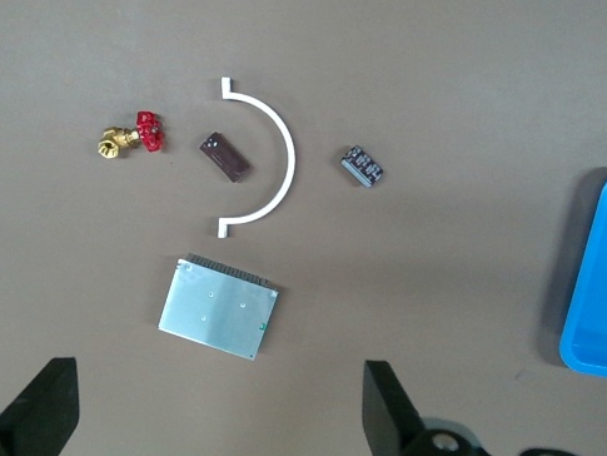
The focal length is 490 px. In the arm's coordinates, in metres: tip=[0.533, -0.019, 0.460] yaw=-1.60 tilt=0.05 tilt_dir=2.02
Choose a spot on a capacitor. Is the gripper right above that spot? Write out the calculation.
Capacitor: at (224, 158)
Spot straight below the gripper: (260, 212)
Offset right in the image ≈ -0.042 m
Offset up in the image ≈ 0.069 m
Image right, in the arm's axes = (cos(yaw), sin(yaw)) = (cos(-1.60), sin(-1.60)) = (-0.029, -1.000)
Image up, in the arm's axes = (-sin(yaw), cos(yaw)) = (1.000, -0.029)
Move = offset right × image right + offset up × image up = -0.042 × (-0.029, -1.000) + 0.069 × (1.000, -0.029) = (0.070, 0.040) m
New position = tip + move = (0.533, -0.019) + (0.070, 0.040) = (0.603, 0.021) m
Length of the move = √(0.070² + 0.040²) = 0.081 m
Lined up (within 0.02 m)? 0.081 ≥ 0.02, so no
